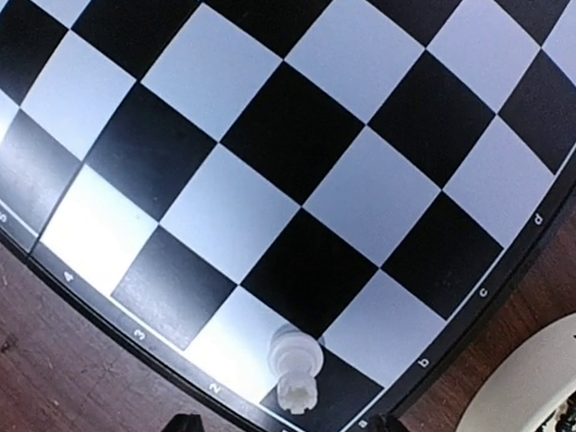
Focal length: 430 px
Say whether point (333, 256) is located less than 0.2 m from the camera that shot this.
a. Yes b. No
a
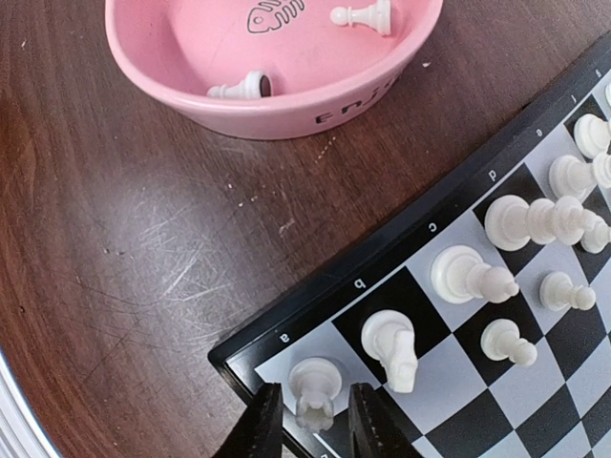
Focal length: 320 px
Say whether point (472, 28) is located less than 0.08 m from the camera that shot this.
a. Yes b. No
b
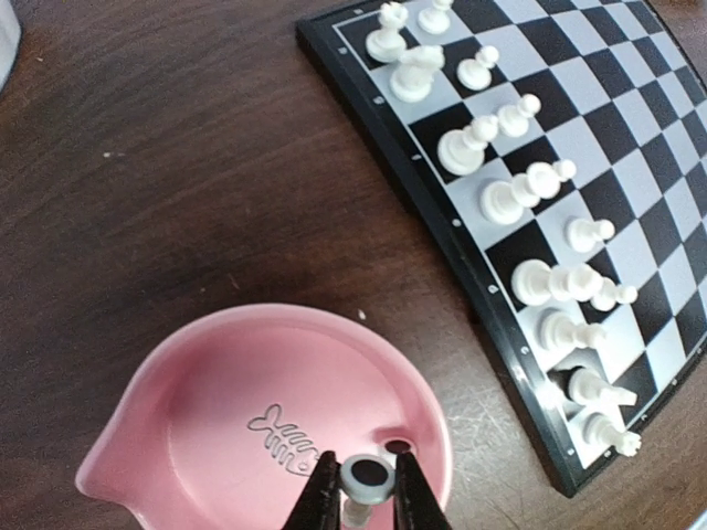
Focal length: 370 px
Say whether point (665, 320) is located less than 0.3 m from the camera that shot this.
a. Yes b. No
a
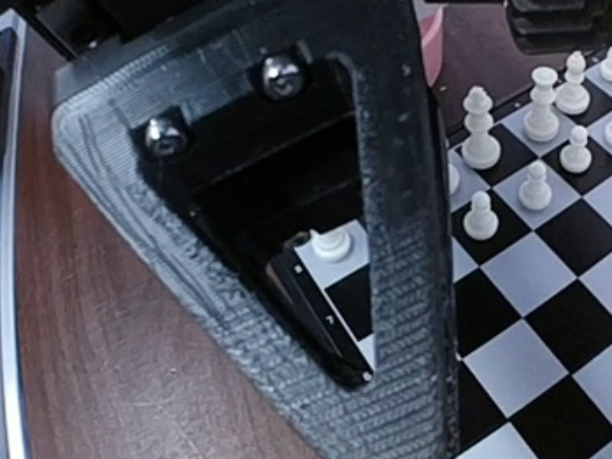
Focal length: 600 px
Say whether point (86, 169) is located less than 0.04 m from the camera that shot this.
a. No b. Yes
a
